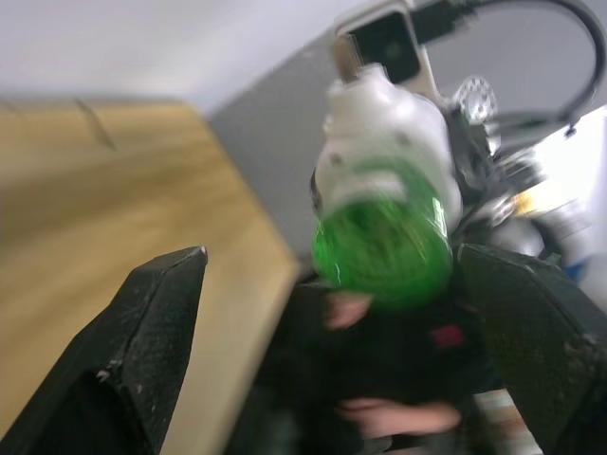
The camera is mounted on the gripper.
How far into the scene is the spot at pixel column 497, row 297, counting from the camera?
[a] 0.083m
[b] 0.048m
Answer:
[a]
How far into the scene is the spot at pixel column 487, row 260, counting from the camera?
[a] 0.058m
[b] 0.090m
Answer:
[b]
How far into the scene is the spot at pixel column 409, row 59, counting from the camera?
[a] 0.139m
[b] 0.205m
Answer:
[b]
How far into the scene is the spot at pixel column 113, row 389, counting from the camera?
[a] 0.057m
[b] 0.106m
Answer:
[a]
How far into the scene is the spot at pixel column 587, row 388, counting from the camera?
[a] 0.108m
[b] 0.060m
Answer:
[b]
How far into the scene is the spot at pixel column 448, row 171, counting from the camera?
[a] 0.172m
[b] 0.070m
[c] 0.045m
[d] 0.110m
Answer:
[a]
